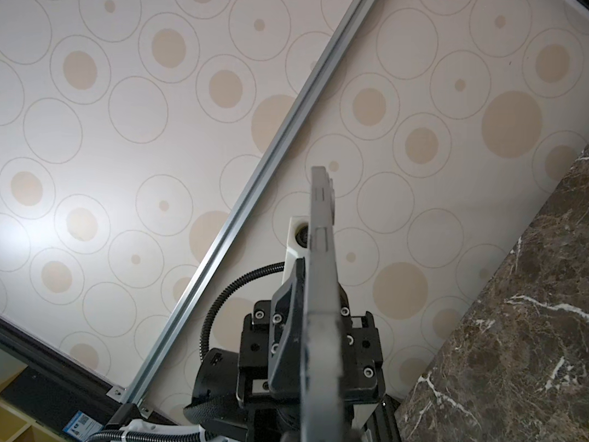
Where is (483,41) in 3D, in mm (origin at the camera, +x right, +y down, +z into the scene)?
(319, -281, 606)

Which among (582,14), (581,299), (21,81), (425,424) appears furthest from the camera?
(21,81)

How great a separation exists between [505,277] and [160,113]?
63.2 cm

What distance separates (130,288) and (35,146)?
11.17 inches

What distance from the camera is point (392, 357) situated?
0.686 metres

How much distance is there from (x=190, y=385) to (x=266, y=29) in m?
0.630

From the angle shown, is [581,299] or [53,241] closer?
[581,299]

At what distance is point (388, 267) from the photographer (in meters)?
0.668

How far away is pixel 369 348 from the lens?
264 millimetres

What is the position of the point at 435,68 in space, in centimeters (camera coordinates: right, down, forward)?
(24.2, -24.0, 61.9)

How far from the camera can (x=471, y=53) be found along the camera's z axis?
61.0 cm

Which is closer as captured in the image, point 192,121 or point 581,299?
point 581,299

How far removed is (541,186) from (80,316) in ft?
2.899

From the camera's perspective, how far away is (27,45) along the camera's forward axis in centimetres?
67.3

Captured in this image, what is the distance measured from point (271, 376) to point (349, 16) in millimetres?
552

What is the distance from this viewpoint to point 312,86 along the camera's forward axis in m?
0.617

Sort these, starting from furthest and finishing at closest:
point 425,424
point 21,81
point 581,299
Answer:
point 21,81, point 425,424, point 581,299

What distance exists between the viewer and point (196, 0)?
2.107 ft

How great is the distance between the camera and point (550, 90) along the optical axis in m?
0.604

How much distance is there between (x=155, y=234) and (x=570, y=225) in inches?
26.54

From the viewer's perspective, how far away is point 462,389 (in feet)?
1.653

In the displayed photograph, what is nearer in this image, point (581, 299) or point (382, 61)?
point (581, 299)

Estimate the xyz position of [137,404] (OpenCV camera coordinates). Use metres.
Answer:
(-0.302, 0.336, 0.726)
